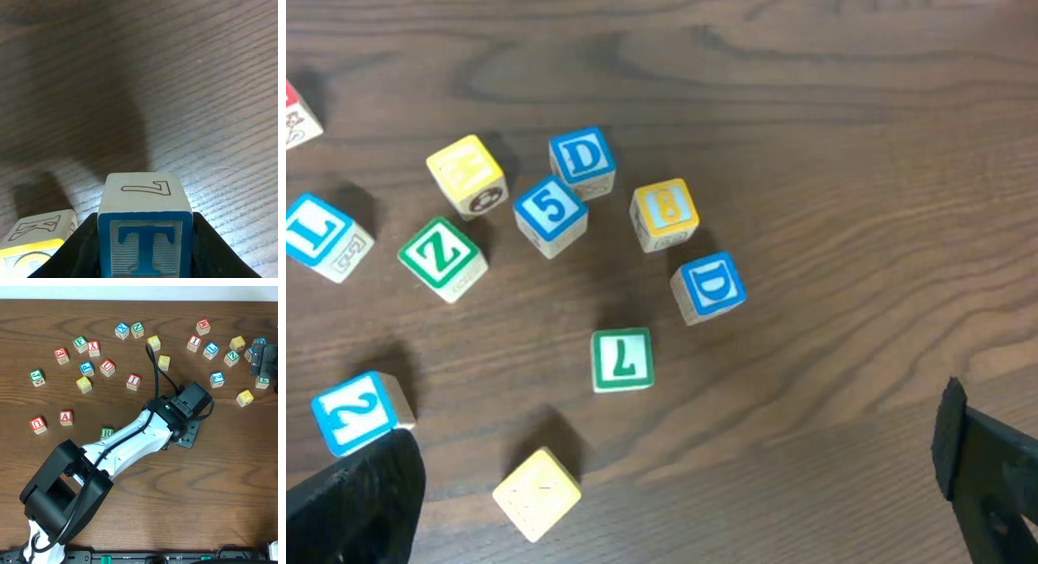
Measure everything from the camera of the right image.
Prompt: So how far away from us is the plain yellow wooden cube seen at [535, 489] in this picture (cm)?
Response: 24.1cm

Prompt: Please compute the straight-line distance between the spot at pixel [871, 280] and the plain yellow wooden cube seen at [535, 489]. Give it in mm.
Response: 243mm

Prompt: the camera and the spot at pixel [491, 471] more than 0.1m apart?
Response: yes

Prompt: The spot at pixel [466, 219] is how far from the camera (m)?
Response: 0.299m

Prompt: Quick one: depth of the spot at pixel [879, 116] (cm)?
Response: 37.7cm

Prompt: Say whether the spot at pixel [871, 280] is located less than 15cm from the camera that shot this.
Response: no

